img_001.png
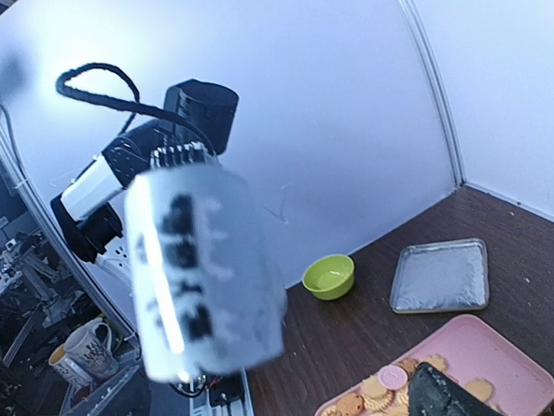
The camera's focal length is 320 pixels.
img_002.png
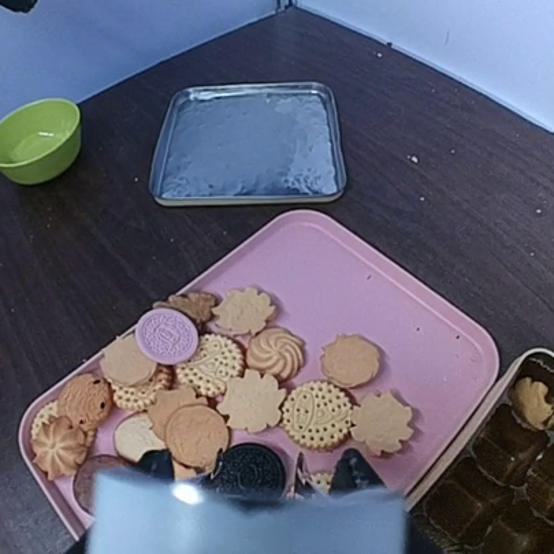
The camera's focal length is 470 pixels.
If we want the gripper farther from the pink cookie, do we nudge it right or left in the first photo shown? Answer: left
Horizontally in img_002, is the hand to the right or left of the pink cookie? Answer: right
